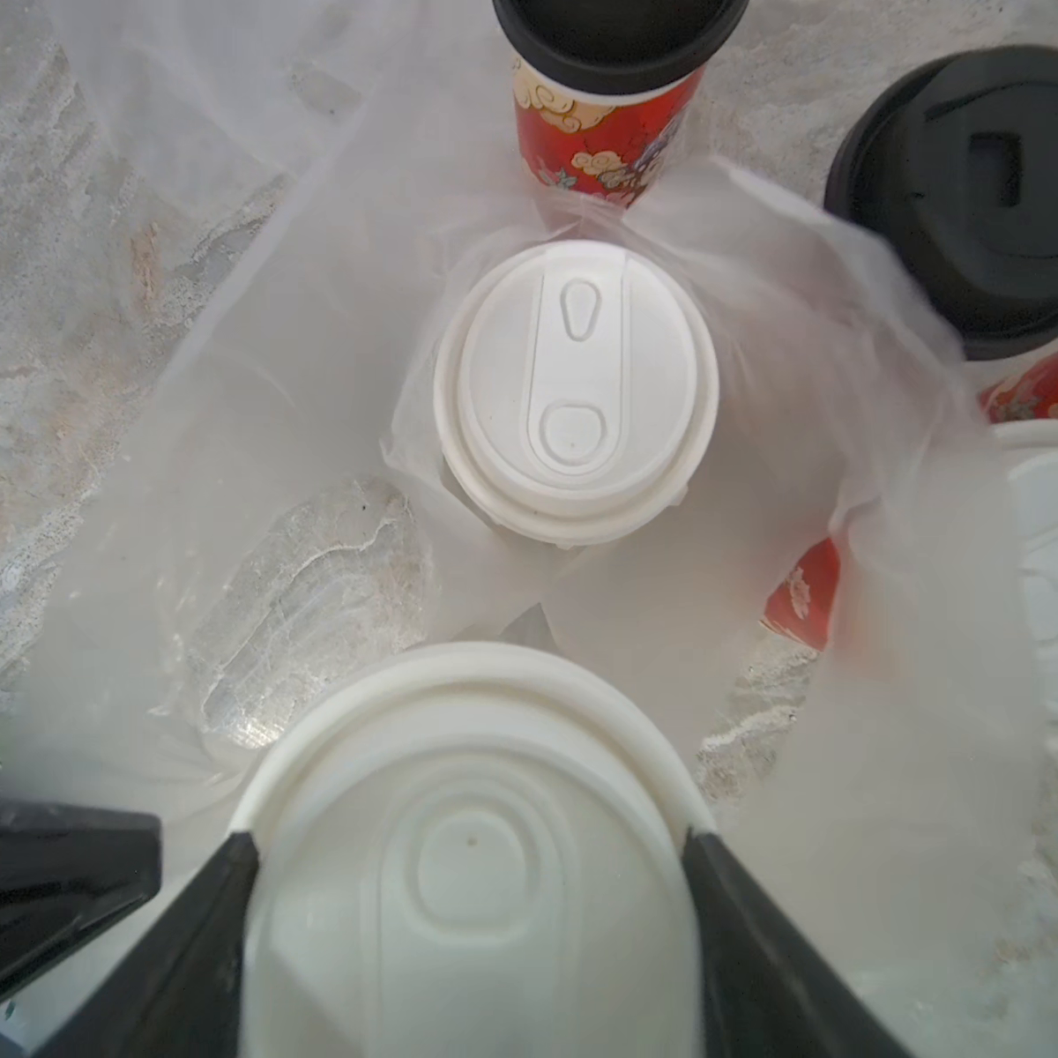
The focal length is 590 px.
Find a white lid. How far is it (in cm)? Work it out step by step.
Position in the image: (573, 354)
Opposite edges: (447, 329), (701, 455)
Apparent size = sqrt((701 - 447)**2 + (455 - 329)**2) = 284 px
Actual size ~ 8.9 cm
Distance = focal length * actual size / apparent size = 590 * 8.9 / 284 = 18.5 cm
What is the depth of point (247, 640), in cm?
36.5
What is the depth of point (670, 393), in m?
0.179
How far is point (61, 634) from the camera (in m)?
0.374
